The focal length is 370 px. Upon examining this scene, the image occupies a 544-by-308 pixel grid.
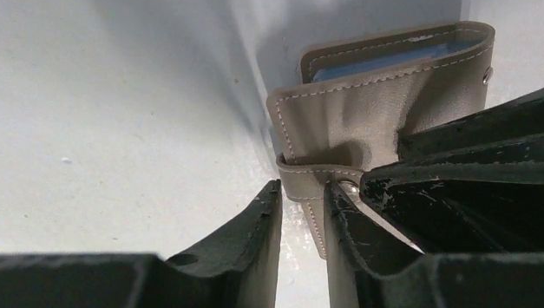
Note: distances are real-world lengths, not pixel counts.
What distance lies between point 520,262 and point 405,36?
0.113 meters

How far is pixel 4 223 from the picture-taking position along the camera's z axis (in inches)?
6.64

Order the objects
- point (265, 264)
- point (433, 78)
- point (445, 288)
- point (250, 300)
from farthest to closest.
point (433, 78)
point (265, 264)
point (250, 300)
point (445, 288)

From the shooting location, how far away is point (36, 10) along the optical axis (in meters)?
0.116

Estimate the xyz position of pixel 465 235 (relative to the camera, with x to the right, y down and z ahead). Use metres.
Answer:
(0.052, 0.022, 0.097)

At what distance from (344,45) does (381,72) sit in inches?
0.70

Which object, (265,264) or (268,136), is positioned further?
(268,136)

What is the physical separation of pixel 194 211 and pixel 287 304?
103 millimetres

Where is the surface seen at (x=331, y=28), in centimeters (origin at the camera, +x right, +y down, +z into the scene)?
(2.1, -4.4, 12.8)

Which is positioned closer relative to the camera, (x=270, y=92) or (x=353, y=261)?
(x=353, y=261)

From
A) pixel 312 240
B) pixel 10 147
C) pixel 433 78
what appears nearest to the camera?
pixel 433 78

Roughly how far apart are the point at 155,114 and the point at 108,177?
0.038 meters

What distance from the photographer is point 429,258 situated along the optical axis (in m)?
0.034

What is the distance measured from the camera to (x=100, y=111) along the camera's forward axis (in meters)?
0.140

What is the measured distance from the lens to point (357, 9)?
0.125 metres

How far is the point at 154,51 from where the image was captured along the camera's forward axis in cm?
12.8

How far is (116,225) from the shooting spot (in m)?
0.177

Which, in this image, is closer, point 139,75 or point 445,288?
point 445,288

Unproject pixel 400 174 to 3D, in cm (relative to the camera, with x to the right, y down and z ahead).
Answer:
(3.8, 0.6, 10.8)

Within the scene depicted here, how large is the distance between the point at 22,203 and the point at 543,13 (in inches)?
8.71

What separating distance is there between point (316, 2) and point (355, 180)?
68mm

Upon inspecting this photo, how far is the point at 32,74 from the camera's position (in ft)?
0.421

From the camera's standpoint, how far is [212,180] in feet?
0.546
